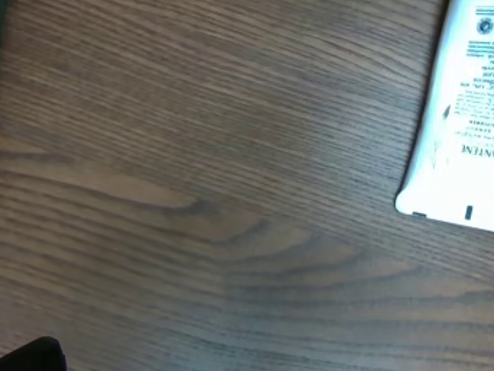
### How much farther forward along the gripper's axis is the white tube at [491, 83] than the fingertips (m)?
0.164

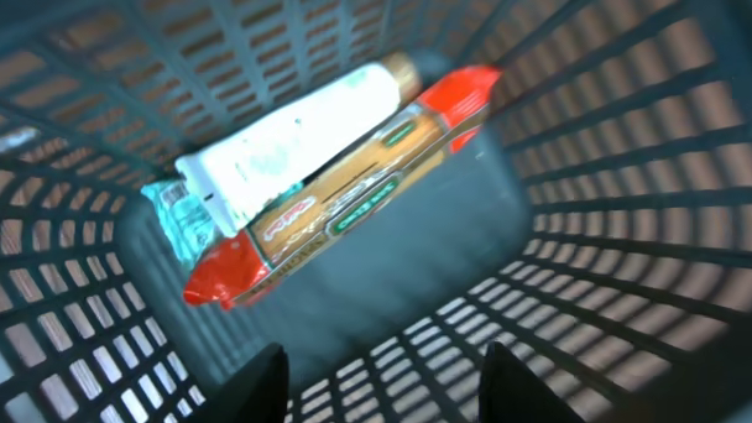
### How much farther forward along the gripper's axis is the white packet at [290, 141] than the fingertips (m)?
0.251

